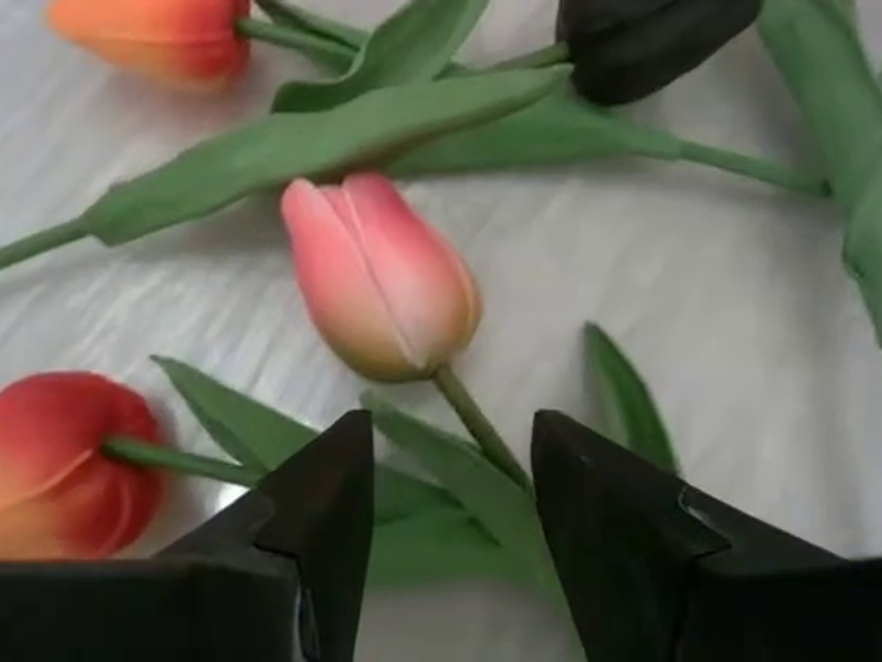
### need width of the pink tulip
1) 0.043 m
2) 0.029 m
2) 0.029 m

### What is the longest measurement of the pink tulip?
1) 0.048 m
2) 0.086 m
1) 0.048 m

